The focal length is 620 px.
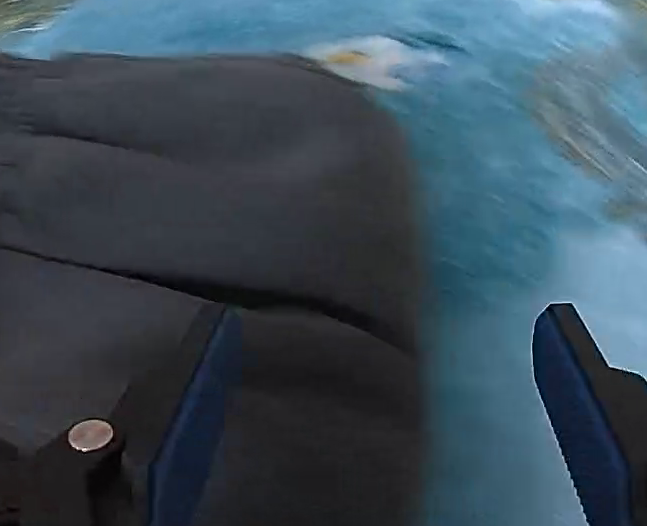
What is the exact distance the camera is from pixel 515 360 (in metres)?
0.218

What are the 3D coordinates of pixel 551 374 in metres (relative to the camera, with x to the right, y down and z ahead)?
(0.040, 0.021, 0.103)

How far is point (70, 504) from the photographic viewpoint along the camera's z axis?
68mm

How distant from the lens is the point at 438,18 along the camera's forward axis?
439mm

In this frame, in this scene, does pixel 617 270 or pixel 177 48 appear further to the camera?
pixel 177 48

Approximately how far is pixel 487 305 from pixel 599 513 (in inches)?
6.62

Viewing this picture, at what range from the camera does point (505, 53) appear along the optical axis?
385mm

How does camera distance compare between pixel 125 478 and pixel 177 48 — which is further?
pixel 177 48

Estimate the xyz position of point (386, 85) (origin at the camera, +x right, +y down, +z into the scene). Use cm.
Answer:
(3.9, -11.1, 37.5)

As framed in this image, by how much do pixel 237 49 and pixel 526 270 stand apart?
299 millimetres

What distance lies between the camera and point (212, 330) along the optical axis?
107 millimetres

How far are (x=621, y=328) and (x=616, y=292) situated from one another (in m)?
0.019

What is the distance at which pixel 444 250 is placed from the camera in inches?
10.44

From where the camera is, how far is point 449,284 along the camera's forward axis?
0.251 m

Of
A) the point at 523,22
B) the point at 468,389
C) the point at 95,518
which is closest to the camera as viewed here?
the point at 95,518

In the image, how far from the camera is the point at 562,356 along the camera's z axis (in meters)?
0.097
